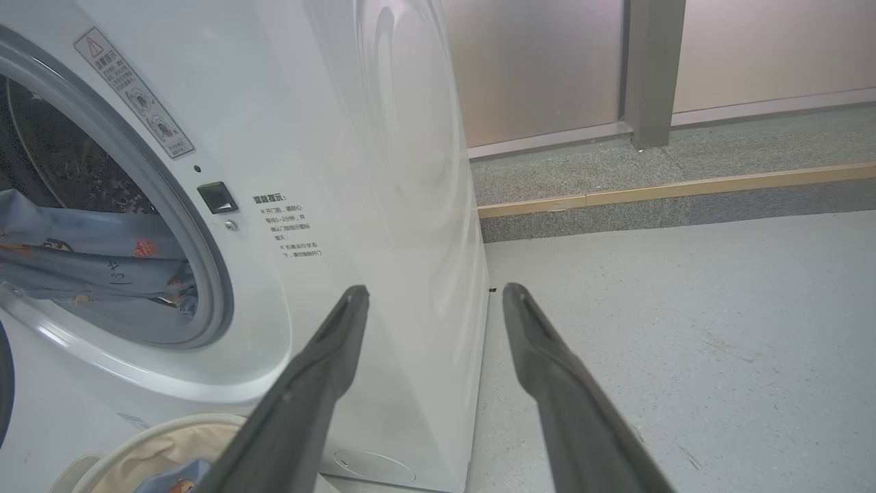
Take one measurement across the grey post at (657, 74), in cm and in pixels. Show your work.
Actual size ≈ 13.0 cm
Opposite edges: (626, 73), (676, 75)
Size in the image = √((676 - 626)² + (75 - 73)²) = 50 px
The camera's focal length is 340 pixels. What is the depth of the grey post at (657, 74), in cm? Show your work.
Depth = focal length · actual size / size in the image = 340 · 13.0 / 50 = 88.4 cm
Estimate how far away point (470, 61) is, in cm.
101.4
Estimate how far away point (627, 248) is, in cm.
80.8
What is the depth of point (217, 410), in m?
0.41
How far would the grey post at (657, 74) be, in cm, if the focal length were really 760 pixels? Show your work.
Depth = focal length · actual size / size in the image = 760 · 13.0 / 50 = 197.6 cm
